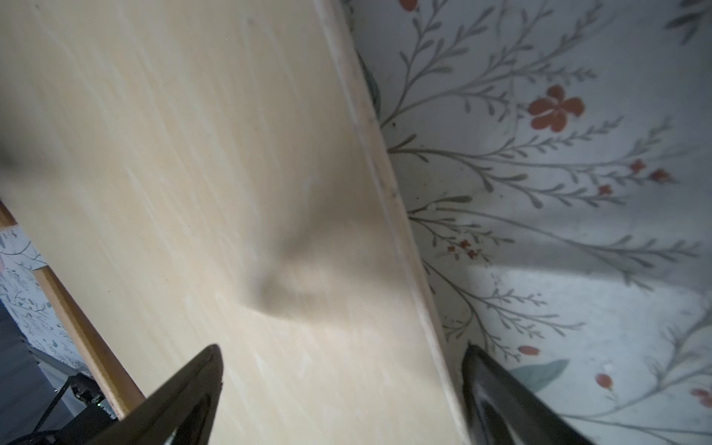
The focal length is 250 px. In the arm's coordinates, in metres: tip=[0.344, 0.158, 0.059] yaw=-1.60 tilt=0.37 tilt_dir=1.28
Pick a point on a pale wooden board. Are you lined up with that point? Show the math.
Pale wooden board: at (198, 190)
Going straight down, the gripper lands at: (346, 361)
Offset right in the picture ~ -0.057 m
Offset up in the picture ~ 0.057 m
Picture right, in the arm's axes = (cos(yaw), sin(yaw)) = (cos(-1.60), sin(-1.60)) = (-0.029, -1.000)
Picture up, in the arm's axes = (-sin(yaw), cos(yaw)) = (1.000, -0.029)
Move = offset right * picture right + offset up * picture up = -0.057 * (-0.029, -1.000) + 0.057 * (1.000, -0.029) = (0.059, 0.055) m
Goal = tip + move = (0.344, 0.158) + (0.059, 0.055) = (0.403, 0.213) m
Distance to move = sqrt(0.059**2 + 0.055**2) = 0.081 m
Lined up (within 0.02 m)? 0.081 >= 0.02, so no
